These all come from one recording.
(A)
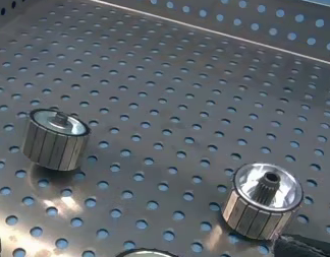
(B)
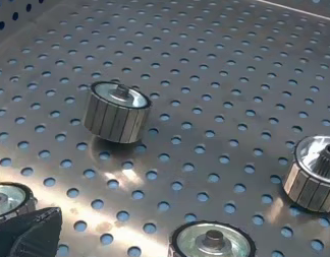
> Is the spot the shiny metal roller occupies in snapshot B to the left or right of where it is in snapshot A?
Right
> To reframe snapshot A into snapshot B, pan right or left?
Left
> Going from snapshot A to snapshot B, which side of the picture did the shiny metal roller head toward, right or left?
Right
